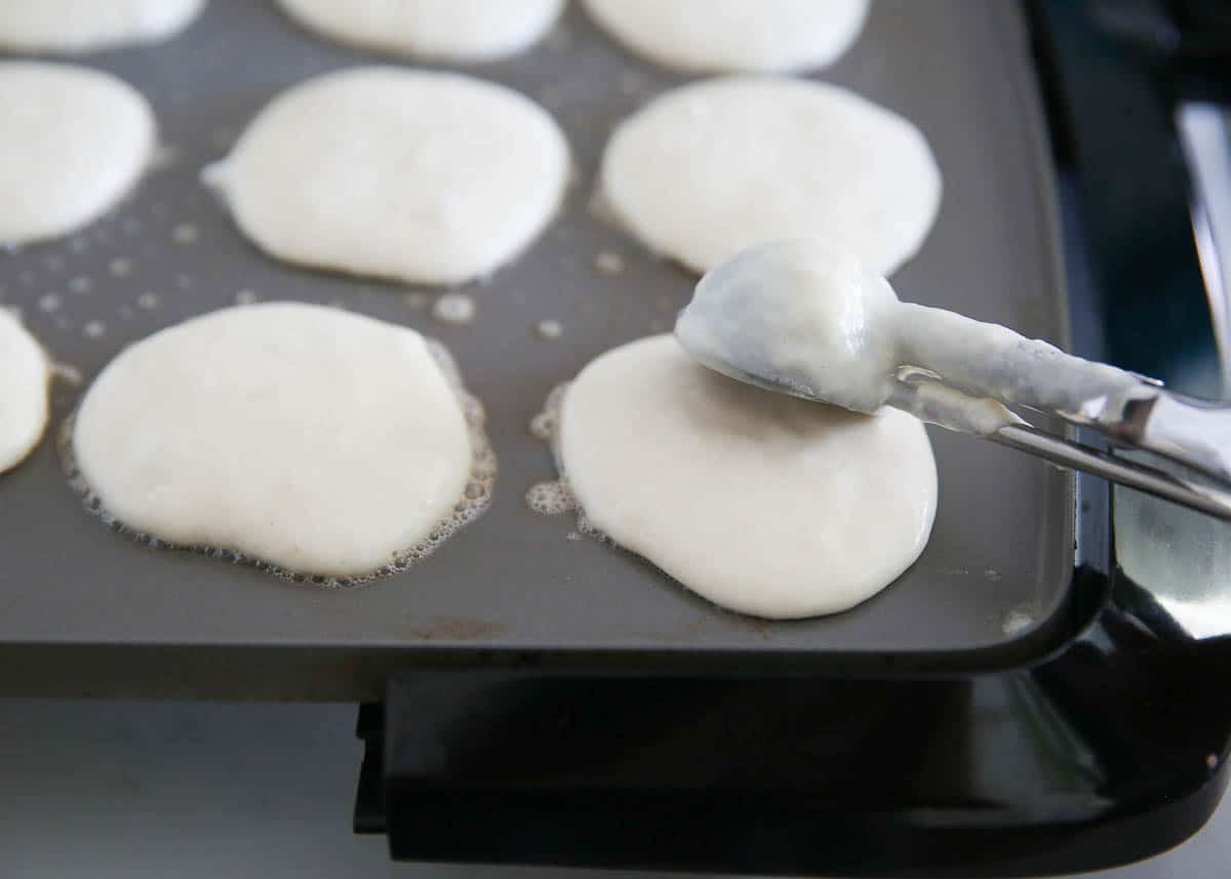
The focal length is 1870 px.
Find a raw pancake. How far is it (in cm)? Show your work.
Location: (276, 436)
Endpoints: (76, 425), (468, 450)
Size in pixels = sqrt((468 - 76)^2 + (450 - 425)^2) = 393 px
Actual size: about 9.3 cm
Distance = focal length * actual size / size in pixels = 1870 * 9.3 / 393 = 44.3 cm
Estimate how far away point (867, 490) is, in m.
0.433
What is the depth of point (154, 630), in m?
0.409
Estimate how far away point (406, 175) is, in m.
0.507
